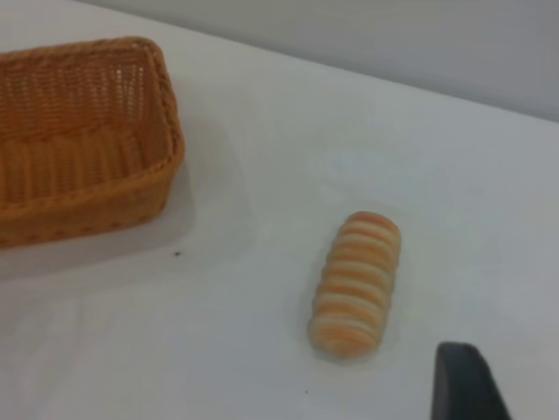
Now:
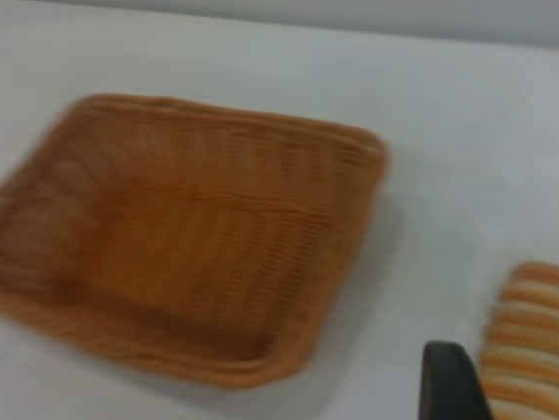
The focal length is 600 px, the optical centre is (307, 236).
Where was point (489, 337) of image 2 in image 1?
[331, 258]
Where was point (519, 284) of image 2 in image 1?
[353, 223]
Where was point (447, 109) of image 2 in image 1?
[301, 109]
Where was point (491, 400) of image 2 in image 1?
[333, 295]
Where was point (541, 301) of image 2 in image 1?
[369, 234]
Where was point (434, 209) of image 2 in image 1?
[291, 178]
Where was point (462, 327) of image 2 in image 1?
[310, 259]
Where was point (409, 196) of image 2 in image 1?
[271, 167]
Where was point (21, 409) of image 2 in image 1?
out of view
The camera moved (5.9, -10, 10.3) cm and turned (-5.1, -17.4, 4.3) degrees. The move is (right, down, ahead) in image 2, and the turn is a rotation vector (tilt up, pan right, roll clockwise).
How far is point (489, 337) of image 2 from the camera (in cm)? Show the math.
In image 1: (331, 258)
Lens distortion: small
Corrected for the turn = (331, 258) rotated by (5.1, 17.4, -4.3) degrees = (521, 195)
Shift in y = 195 - 337 = -142 px
Pixels from centre = 195 - 236 = -41 px
Depth = (focal length · move down - pixels from centre · move ahead) / shift = (600 · (-10) - (-41) · 10.3) / (-142) = (-6000 - (-422.3)) / (-142) = -5577.7 / (-142) = 39.3 cm
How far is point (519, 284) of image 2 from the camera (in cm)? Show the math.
In image 1: (353, 223)
Lens distortion: small
Corrected for the turn = (353, 223) rotated by (5.1, 17.4, -4.3) degrees = (544, 155)
Shift in y = 155 - 284 = -129 px
Pixels from centre = 155 - 236 = -81 px
Depth = (focal length · move down - pixels from centre · move ahead) / shift = (600 · (-10) - (-81) · 10.3) / (-129) = (-6000 - (-834.3)) / (-129) = -5165.7 / (-129) = 40.0 cm
